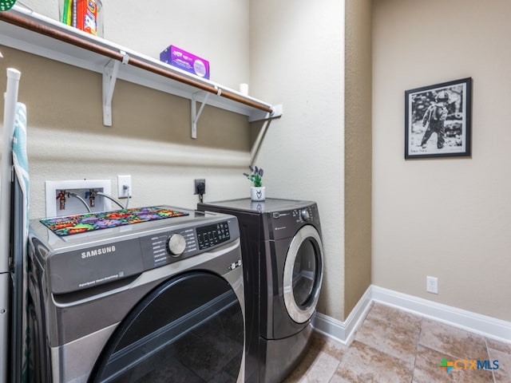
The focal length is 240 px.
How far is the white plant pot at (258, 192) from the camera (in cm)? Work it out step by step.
Edges: (250, 193), (265, 193)
True size: about 10.6 cm
Size in pixels = 265 - 250 = 15 px
Distance from the camera = focal length * true size / size in pixels = 240 * 10.6 / 15 = 169.6 cm
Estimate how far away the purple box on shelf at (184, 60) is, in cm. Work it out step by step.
Edges: (160, 52), (210, 74)
True size: about 31.8 cm
Size in pixels = sqrt((210 - 160)^2 + (74 - 52)^2) = 55 px
Distance from the camera = focal length * true size / size in pixels = 240 * 31.8 / 55 = 138.8 cm
